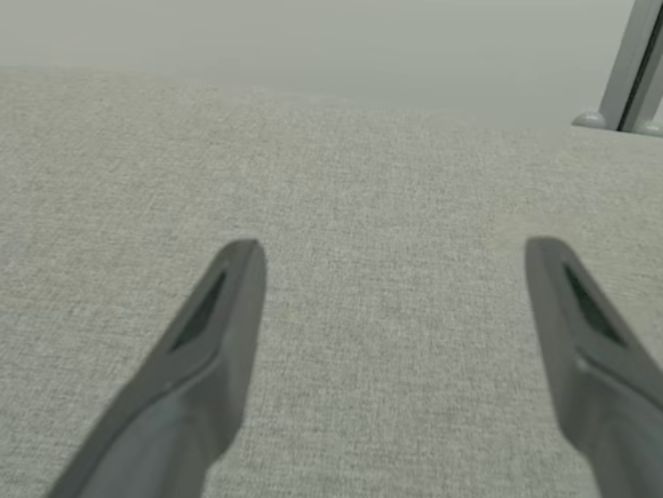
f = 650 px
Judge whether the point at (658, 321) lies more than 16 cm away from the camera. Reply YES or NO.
YES
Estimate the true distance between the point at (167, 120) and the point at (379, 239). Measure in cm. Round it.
16 cm
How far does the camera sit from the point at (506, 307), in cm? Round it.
25 cm
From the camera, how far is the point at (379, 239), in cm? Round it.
29 cm
